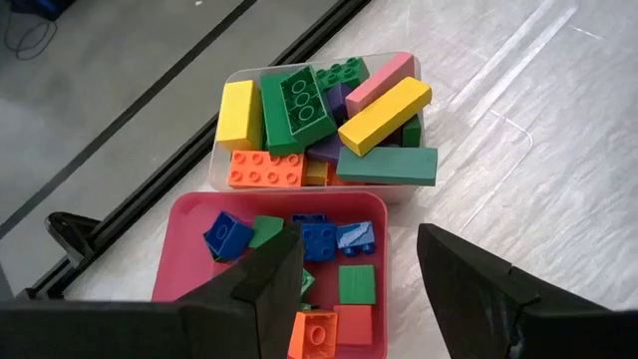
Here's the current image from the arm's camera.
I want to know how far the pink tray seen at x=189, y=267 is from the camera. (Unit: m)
0.288m
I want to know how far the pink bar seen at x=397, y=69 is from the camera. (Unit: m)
0.266m
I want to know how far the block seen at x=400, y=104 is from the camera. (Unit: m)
0.245m
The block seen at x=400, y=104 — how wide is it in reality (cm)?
2.7cm
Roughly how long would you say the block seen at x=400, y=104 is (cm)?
7.8cm
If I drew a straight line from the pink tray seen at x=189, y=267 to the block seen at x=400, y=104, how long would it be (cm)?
22.7cm
